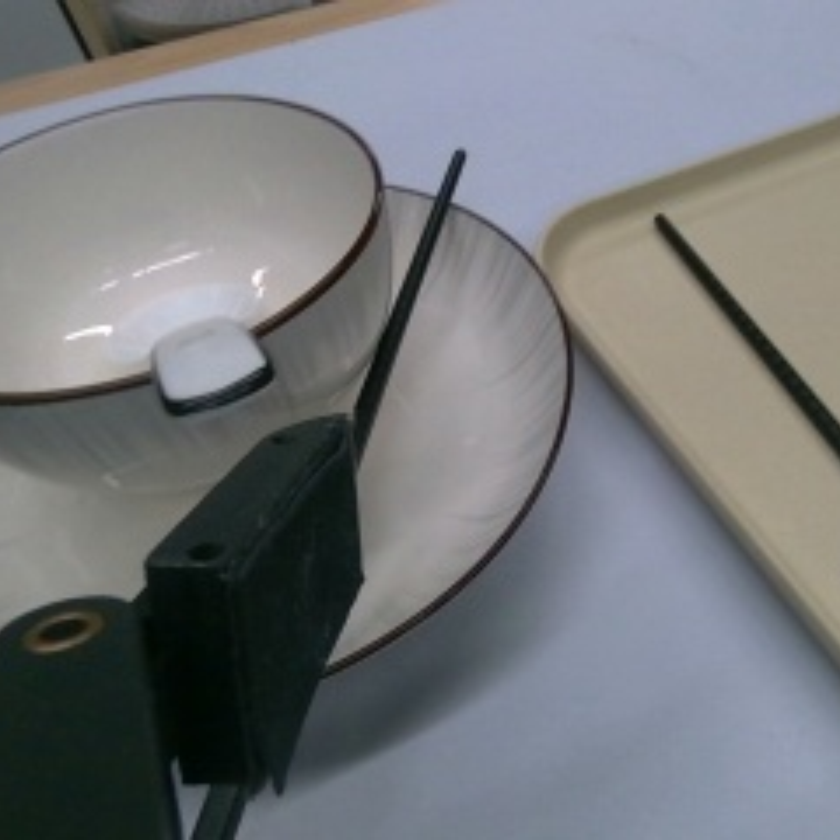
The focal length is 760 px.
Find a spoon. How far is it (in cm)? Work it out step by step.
Position in the image: (211, 365)
Edges: (155, 382), (261, 347)
Apparent size = √((261 − 155)² + (382 − 347)²) = 112 px
Actual size ≈ 1.7 cm
Depth = focal length × actual size / apparent size = 760 × 1.7 / 112 = 11.5 cm
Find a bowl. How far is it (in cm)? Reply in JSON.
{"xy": [117, 264], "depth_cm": 21.1}
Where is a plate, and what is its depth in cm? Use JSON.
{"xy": [477, 372], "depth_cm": 22.2}
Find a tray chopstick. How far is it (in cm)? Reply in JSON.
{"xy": [750, 330], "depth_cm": 23.4}
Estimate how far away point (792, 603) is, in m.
0.174
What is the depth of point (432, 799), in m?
0.157
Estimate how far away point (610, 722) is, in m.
0.165
